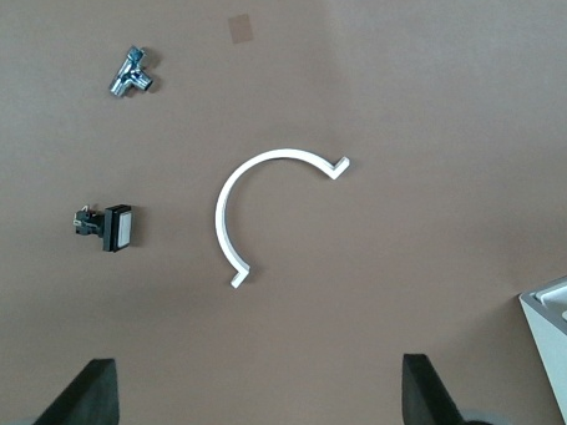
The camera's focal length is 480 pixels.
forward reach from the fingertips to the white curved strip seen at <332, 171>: 38.6 cm.
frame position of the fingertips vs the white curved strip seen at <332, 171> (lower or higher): Lower.
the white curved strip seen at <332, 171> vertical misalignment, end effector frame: Up: 4.2 cm.
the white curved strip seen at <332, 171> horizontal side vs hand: Right.
